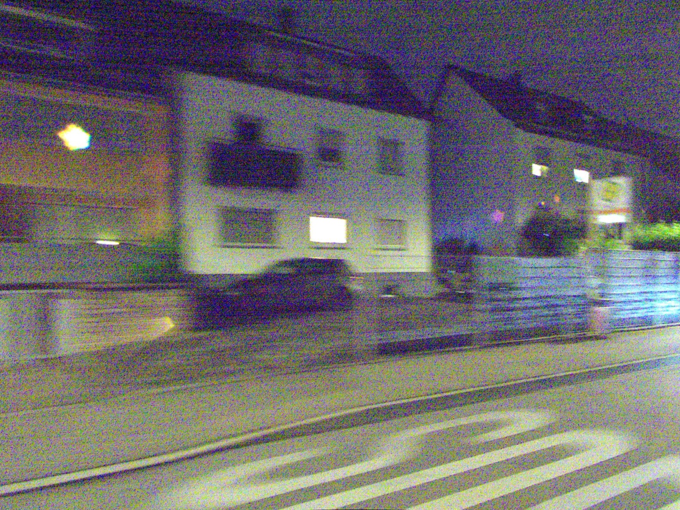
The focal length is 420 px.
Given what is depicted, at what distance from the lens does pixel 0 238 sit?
38.3 ft

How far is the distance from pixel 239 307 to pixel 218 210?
3693mm

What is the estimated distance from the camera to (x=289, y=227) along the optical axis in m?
14.5

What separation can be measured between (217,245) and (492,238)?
13.5 metres

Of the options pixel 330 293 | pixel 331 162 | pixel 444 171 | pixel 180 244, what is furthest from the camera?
pixel 444 171

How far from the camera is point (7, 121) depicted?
39.5 ft

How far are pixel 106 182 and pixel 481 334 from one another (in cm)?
1136

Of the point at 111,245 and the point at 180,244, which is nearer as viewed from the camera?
the point at 180,244

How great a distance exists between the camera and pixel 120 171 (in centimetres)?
1293

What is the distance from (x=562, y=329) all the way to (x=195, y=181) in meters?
10.9

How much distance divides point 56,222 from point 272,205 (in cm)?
653

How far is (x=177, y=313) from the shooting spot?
8.30 meters

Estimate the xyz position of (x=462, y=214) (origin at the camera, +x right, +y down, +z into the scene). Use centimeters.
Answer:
(670, -210, 2252)

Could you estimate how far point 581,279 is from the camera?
931 centimetres

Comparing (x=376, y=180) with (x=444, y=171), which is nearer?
(x=376, y=180)

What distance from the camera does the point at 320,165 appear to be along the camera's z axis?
1507 centimetres

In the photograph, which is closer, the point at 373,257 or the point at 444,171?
the point at 373,257

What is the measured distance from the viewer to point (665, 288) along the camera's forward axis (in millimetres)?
10926

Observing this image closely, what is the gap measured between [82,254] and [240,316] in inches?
239

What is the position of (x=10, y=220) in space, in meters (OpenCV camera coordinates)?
(-9.59, -0.97, 12.71)

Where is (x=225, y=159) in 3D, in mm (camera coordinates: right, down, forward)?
(-3375, -2717, 12524)

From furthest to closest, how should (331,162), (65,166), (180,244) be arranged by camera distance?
(331,162) > (65,166) > (180,244)

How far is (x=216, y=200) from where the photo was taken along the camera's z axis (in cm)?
1348
